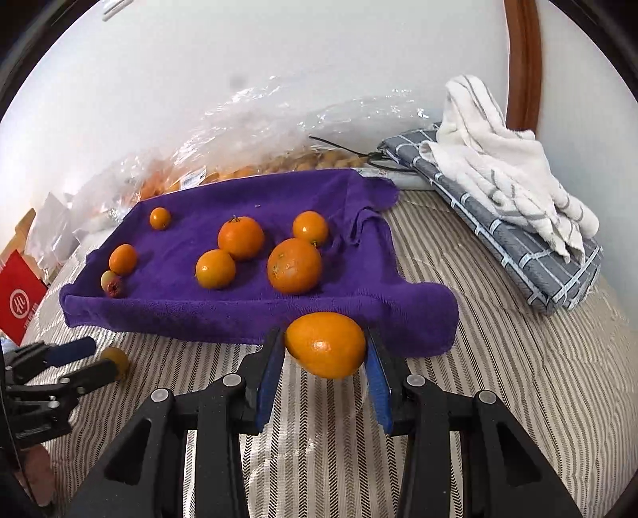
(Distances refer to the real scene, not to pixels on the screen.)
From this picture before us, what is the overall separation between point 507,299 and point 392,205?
0.162 meters

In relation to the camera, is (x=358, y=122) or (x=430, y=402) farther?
(x=358, y=122)

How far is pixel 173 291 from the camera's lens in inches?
7.80

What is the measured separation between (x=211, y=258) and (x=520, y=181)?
11.52 inches

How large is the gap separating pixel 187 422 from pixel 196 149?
0.419 meters

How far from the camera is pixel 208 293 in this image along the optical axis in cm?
19.4

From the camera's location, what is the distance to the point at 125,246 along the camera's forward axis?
0.720 feet

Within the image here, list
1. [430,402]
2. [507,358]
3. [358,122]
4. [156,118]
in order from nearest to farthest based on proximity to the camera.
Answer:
1. [430,402]
2. [507,358]
3. [358,122]
4. [156,118]

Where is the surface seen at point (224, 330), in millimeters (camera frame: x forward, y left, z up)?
(152, 66, -40)

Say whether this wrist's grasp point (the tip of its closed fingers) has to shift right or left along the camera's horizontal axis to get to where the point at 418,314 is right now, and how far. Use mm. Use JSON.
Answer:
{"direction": "right", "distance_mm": 55}

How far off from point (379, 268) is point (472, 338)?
0.086m

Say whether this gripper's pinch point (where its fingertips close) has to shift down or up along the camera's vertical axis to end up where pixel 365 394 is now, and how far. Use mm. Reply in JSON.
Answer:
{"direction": "down", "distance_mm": 36}

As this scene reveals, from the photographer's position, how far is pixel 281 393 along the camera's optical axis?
135mm

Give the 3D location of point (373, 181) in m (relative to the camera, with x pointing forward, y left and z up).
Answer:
(0.275, -0.059, 0.107)

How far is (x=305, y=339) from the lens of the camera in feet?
0.327

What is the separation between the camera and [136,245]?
265mm

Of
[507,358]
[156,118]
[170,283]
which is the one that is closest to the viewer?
[507,358]

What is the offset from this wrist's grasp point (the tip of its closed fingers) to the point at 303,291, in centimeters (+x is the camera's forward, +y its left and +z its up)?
(4.5, 1.5, 2.2)

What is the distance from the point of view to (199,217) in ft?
0.957

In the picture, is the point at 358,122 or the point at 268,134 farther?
the point at 268,134

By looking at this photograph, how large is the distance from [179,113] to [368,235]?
1.441 feet

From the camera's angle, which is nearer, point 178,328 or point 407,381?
point 407,381

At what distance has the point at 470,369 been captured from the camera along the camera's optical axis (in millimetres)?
130

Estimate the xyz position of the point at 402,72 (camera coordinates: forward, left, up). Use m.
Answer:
(0.308, -0.138, 0.346)

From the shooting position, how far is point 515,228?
176 millimetres

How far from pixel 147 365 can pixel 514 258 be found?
0.313m

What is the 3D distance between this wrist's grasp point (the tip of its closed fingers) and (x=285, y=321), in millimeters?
28
